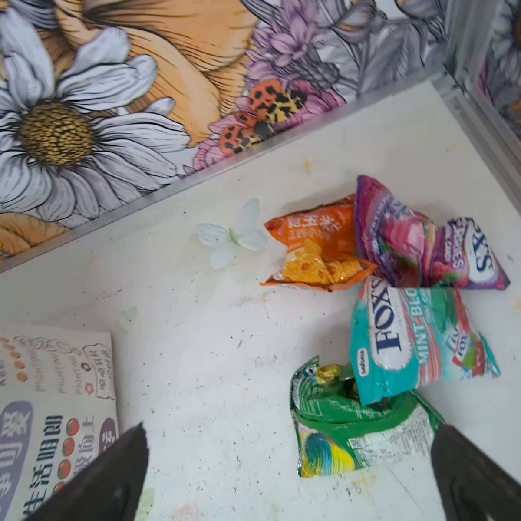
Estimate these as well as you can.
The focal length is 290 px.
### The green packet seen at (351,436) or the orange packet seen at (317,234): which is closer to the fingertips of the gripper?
The green packet

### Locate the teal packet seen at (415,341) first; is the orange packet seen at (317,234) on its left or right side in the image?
Left

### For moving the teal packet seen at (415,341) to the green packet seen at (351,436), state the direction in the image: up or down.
Down

